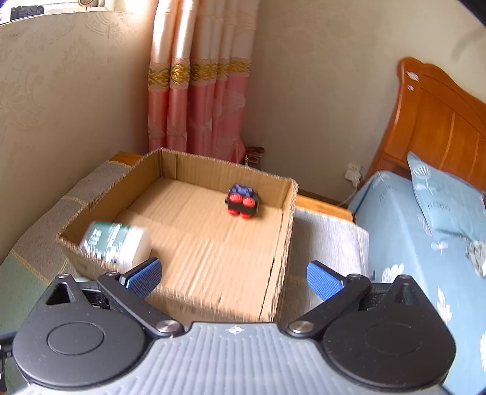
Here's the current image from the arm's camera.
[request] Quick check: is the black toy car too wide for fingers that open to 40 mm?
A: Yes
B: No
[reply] A
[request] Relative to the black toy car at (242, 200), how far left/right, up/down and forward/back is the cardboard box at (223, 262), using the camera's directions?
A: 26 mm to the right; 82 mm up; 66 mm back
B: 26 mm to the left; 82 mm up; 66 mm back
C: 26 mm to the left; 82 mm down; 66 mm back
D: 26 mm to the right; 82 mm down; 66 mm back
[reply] C
